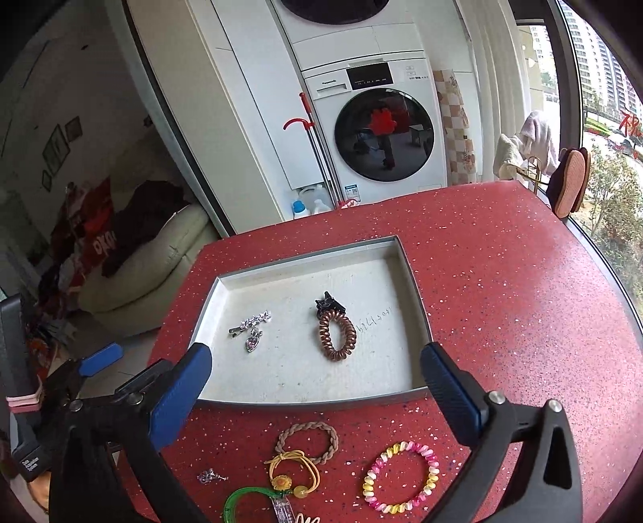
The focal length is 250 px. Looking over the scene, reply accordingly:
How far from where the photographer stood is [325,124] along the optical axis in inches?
39.92

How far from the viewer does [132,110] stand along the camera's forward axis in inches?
49.75

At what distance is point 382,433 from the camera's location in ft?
0.616

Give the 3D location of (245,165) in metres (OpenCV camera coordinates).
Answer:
(-0.283, -0.450, 0.917)

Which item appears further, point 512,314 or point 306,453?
point 512,314

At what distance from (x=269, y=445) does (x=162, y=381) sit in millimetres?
191

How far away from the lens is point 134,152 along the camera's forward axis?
1.140 m

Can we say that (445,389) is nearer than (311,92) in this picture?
Yes

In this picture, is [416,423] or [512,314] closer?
[416,423]

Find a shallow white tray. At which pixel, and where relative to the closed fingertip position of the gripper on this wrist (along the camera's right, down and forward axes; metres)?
(410, 284), offset (0.112, -0.025, 0.149)

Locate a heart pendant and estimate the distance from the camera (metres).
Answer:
[252, 344], 0.305 metres

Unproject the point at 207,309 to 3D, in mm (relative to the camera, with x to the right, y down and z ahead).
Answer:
(-161, 52, 348)

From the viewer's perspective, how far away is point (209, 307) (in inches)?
13.88

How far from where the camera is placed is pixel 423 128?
3.171 ft

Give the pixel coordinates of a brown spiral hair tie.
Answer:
[338, 336]

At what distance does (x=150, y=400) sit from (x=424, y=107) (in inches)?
51.63

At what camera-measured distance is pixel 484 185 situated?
39.6 cm

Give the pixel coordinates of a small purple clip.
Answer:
(211, 477)

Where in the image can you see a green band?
(241, 501)

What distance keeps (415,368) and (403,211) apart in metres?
0.293

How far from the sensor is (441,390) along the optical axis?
0.081m

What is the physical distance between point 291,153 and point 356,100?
43.6 cm

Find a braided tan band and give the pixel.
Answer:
[308,441]
